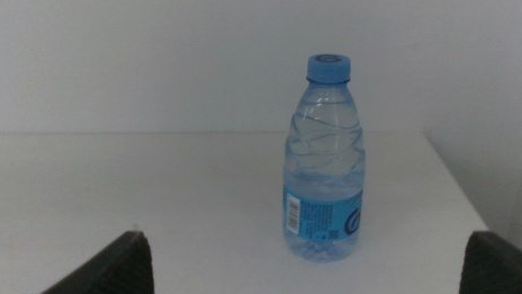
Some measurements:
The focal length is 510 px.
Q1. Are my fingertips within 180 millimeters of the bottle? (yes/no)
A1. No

